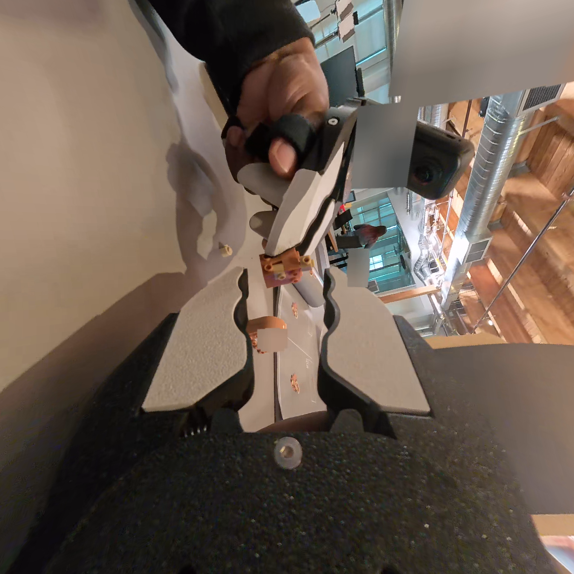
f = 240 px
> Checking: how far is the surface at (184, 241) from the surface at (190, 10)?
1: 0.098 m
2: 0.169 m
3: 0.056 m
2
> Need depth of the surface at (41, 12) from the camera.
1: 0.116 m
2: 0.262 m
3: 0.174 m
4: 0.077 m
1
> Give me the depth of the surface at (540, 407).
1: 1.811 m
2: 0.247 m
3: 0.480 m
4: 0.932 m
3
